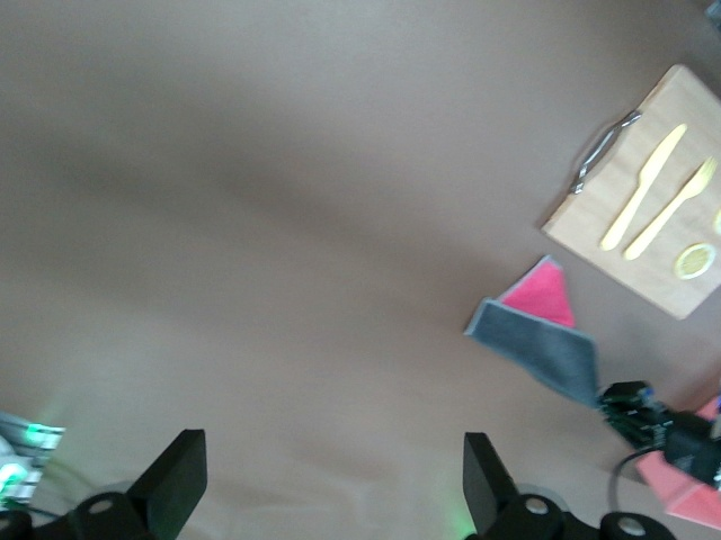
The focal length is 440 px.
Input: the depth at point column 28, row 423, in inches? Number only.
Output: 23.5
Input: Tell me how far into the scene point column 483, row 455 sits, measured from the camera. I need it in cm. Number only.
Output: 13.0
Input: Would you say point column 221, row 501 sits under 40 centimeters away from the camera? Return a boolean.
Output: False
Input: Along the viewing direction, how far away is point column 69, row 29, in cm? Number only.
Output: 38.8
